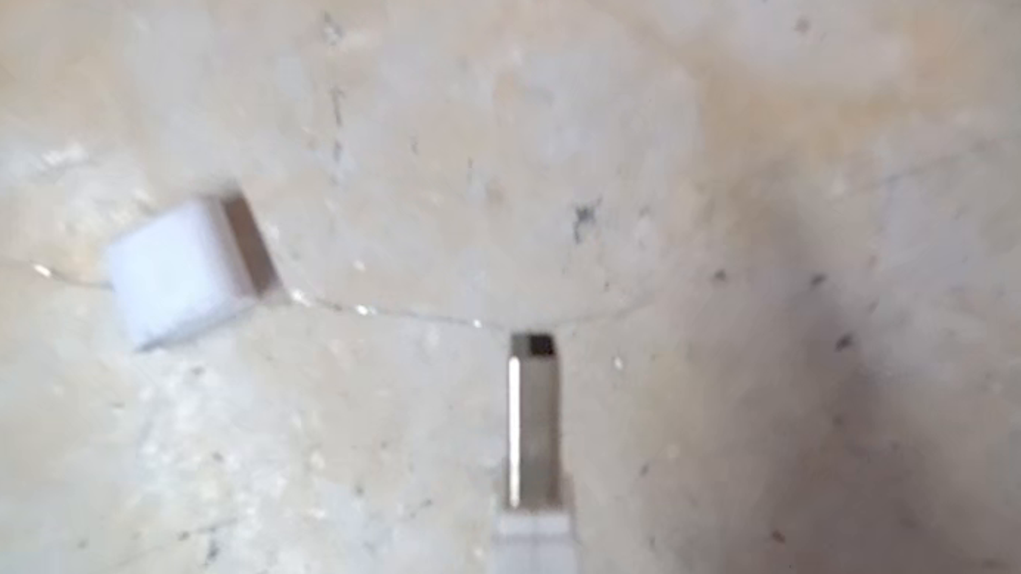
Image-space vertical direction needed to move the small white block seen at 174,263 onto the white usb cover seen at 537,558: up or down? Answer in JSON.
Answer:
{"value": "down"}
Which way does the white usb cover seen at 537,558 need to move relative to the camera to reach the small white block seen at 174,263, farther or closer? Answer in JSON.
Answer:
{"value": "farther"}
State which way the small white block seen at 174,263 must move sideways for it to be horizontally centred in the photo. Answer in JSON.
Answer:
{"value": "right"}
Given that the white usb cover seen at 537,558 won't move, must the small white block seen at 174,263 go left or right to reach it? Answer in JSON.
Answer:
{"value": "right"}
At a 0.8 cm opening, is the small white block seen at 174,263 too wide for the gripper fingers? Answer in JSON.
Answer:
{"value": true}
